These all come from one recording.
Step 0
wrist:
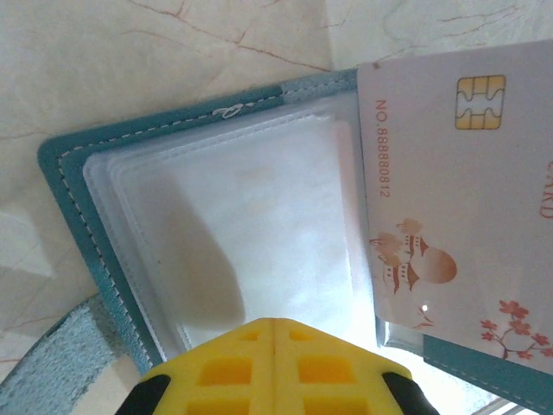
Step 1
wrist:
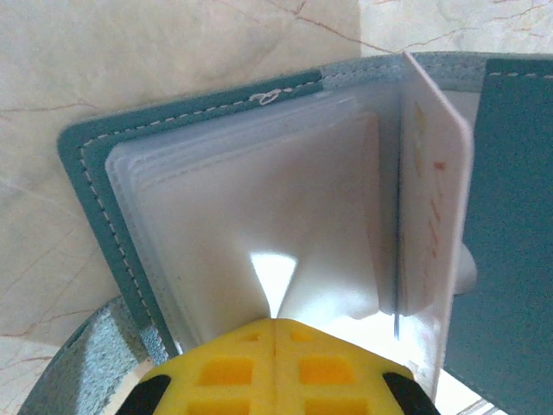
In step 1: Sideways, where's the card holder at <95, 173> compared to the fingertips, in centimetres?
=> left 3.6 cm
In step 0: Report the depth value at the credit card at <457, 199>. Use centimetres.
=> approximately 8.3 cm
